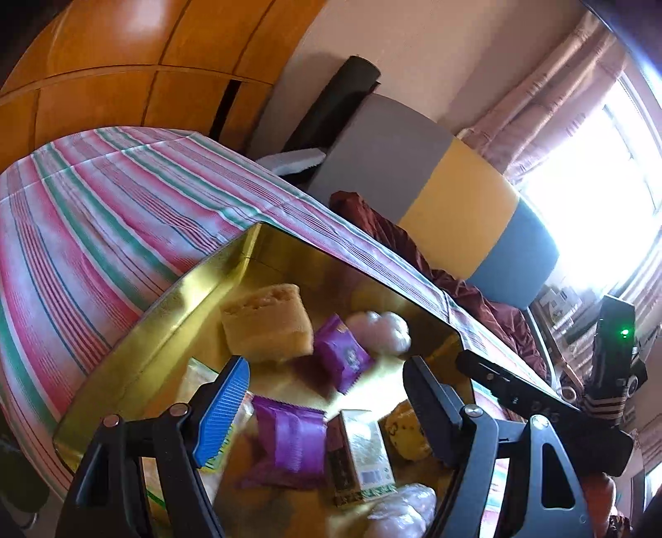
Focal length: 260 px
Prompt: I'd like the distance from the camera to the surface at (x=449, y=259). Measure in m. Return JSON.
Response: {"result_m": 0.927}

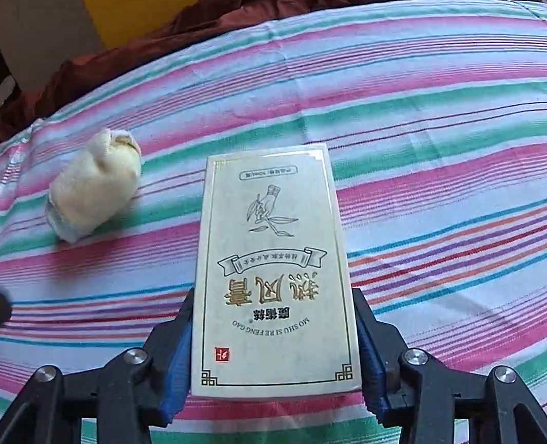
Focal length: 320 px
Prompt: I'd like the distance from the camera to the surface at (x=243, y=415). Measure in m. Return JSON.
Response: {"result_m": 0.121}

